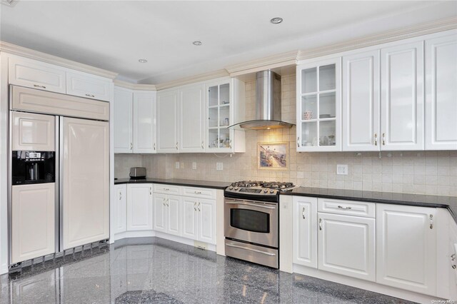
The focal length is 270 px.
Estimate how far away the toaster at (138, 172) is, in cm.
485.9
